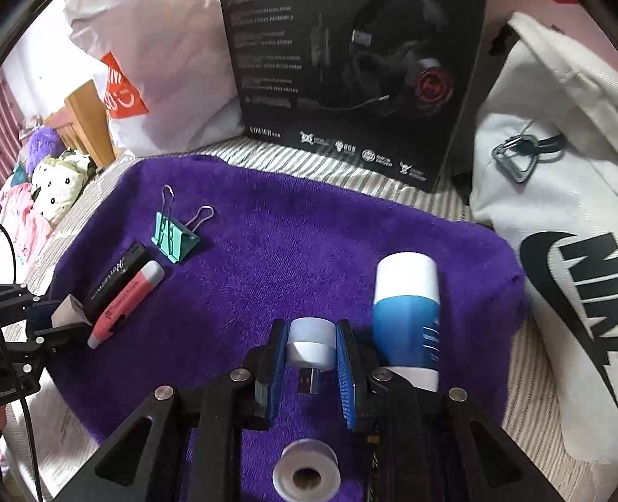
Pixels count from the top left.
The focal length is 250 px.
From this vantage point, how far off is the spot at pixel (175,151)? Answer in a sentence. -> The camera's distance to the spot at pixel (175,151) comes out to 25.0 centimetres.
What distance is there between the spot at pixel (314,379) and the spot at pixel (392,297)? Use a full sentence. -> As the crow flies, the spot at pixel (314,379) to the spot at pixel (392,297) is 5.4 centimetres.
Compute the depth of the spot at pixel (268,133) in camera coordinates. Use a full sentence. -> Measured from the camera, the spot at pixel (268,133) is 24.4 centimetres away.
